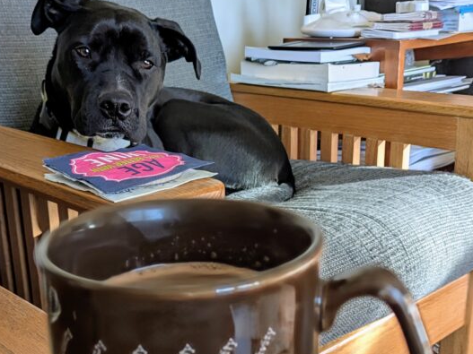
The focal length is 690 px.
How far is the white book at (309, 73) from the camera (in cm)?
151.7
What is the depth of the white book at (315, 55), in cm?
152.9
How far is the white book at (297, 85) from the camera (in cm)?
153.3
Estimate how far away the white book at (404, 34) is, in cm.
159.0
